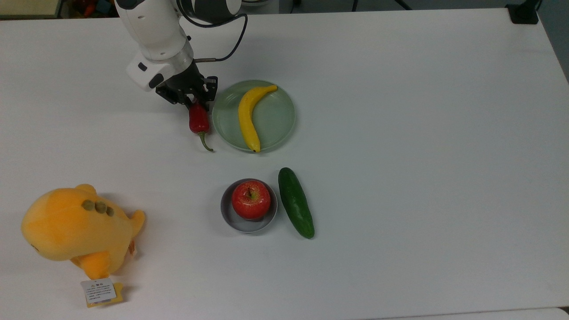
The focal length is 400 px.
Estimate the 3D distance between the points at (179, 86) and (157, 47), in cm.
12.4
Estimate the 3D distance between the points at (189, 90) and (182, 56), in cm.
12.1
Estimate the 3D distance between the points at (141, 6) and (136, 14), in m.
0.02
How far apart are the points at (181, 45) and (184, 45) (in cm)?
1.0
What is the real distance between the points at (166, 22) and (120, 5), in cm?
7.3
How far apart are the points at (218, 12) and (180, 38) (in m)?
0.09
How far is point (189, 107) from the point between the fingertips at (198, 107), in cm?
2.7
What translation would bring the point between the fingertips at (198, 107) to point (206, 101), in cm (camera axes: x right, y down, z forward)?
2.5, -0.9, -3.6
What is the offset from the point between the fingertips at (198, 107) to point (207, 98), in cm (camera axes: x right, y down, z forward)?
2.9, -1.3, -4.4
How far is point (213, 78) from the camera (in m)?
0.85
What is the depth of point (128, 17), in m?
0.63
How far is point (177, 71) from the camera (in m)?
0.75
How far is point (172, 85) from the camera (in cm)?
80.1
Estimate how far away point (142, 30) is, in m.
0.65
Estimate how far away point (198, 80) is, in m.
0.83
